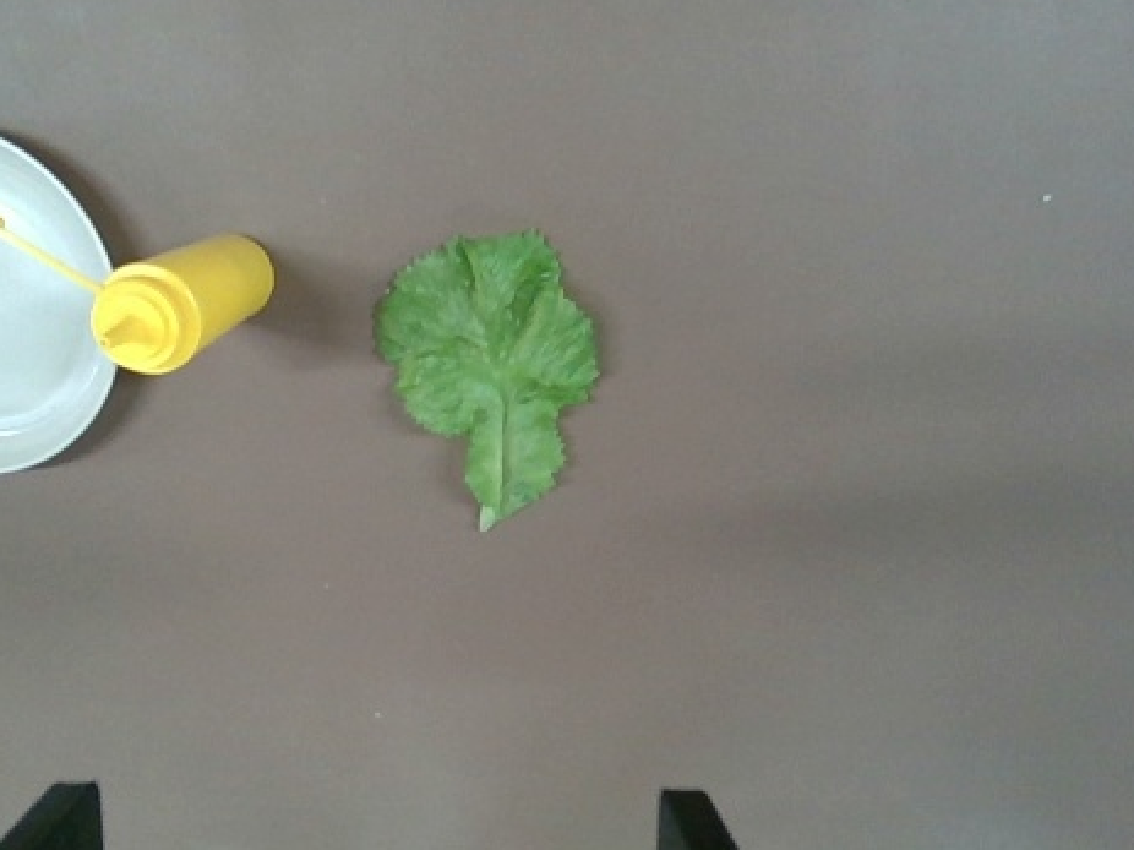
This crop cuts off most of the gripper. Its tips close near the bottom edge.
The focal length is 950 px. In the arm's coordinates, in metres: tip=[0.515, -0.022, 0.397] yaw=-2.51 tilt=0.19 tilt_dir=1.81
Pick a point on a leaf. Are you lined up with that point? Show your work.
Leaf: pixel (481, 329)
Where the gripper would land: (474, 380)
Offset right in the picture ≈ 0.003 m
Offset up in the picture ≈ 0.028 m
Picture right, in the arm's axes = (cos(yaw), sin(yaw)) = (cos(-2.51), sin(-2.51)) = (-0.807, -0.590)
Picture up, in the arm's axes = (-sin(yaw), cos(yaw)) = (0.590, -0.807)
Move = offset right × picture right + offset up × picture up = 0.003 × (-0.807, -0.590) + 0.028 × (0.590, -0.807) = (0.014, -0.024) m
Goal = tip + move = (0.515, -0.022) + (0.014, -0.024) = (0.529, -0.046) m
Length of the move = √(0.014² + (-0.024)²) = 0.028 m
Lined up (within 0.02 m)? 0.028 ≥ 0.02, so no
